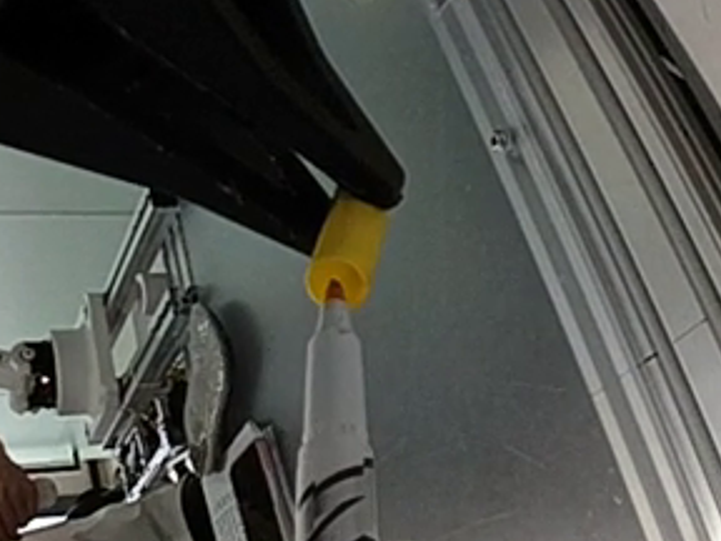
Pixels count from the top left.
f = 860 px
Query: How far is it from the yellow marker cap at <349, 251> over to the point at <189, 184> (inches)? Number only.
Result: 1.3
Query: Range to the white marker (inches)? Number only.
Result: 4.0
Query: Where in the image do you see the can, and how far from the camera (in inches)?
Result: not in view
